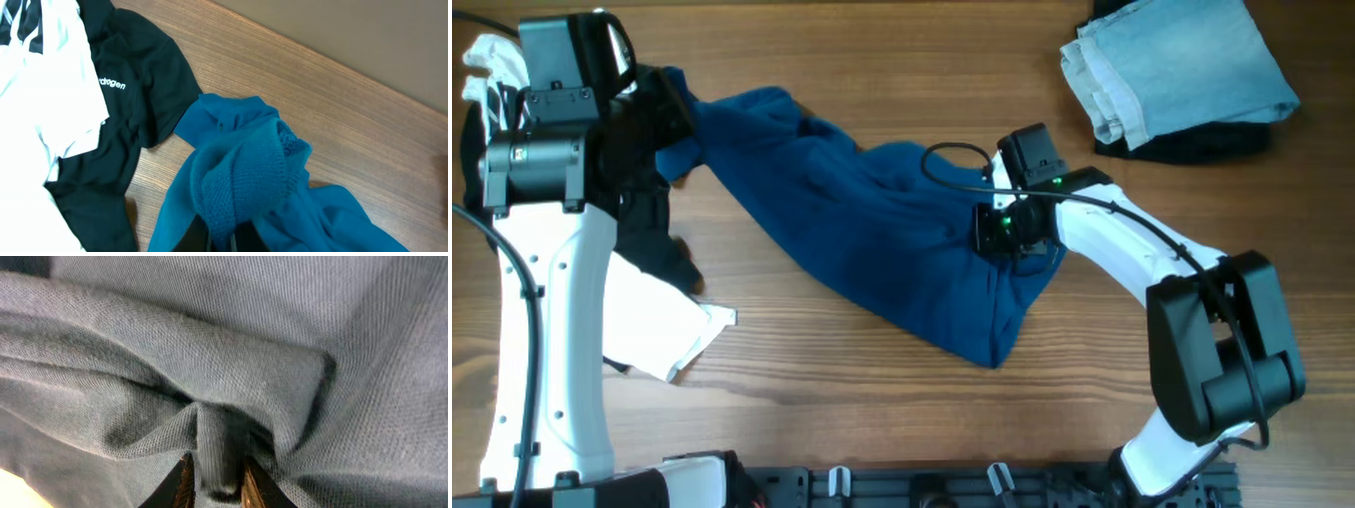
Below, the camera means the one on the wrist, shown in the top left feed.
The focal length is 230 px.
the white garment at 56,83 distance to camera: 34 centimeters
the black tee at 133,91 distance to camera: 37 centimeters
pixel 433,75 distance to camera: 44 centimeters
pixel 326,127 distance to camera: 45 centimeters
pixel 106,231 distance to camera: 30 centimeters
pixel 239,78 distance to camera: 44 centimeters
